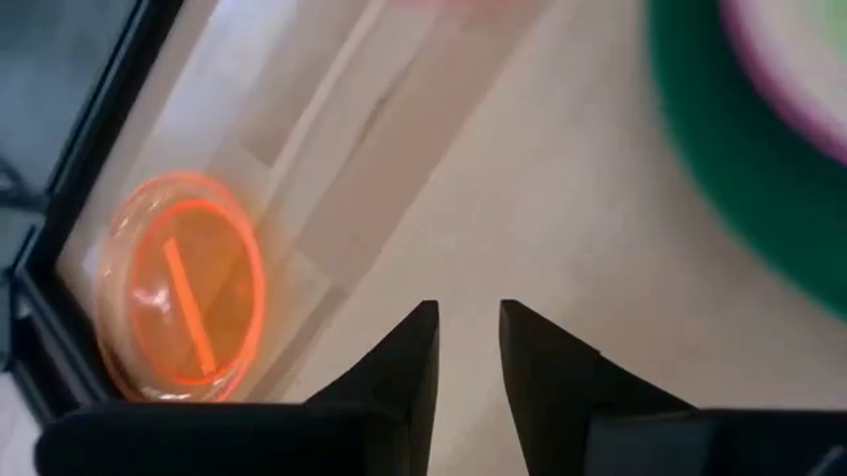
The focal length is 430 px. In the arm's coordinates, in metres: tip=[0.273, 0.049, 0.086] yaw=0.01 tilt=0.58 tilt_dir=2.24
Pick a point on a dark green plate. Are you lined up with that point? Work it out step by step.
Dark green plate: pixel (772, 183)
Going straight down, the gripper lands at: (531, 301)
Offset right in the image ≈ 0.096 m
Offset up in the image ≈ 0.048 m
Image right, in the arm's axes = (cos(yaw), sin(yaw)) = (cos(0.01), sin(0.01)) = (1.000, 0.010)
Image up, in the arm's axes = (-sin(yaw), cos(yaw)) = (-0.010, 1.000)
Move = offset right · image right + offset up · image up = 0.096 · (1.000, 0.010) + 0.048 · (-0.010, 1.000) = (0.096, 0.049) m
Target = tip + move = (0.273, 0.049) + (0.096, 0.049) = (0.369, 0.098) m
Distance to move = √(0.096² + 0.049²) = 0.108 m
Lined up (within 0.02 m)? 0.108 ≥ 0.02, so no
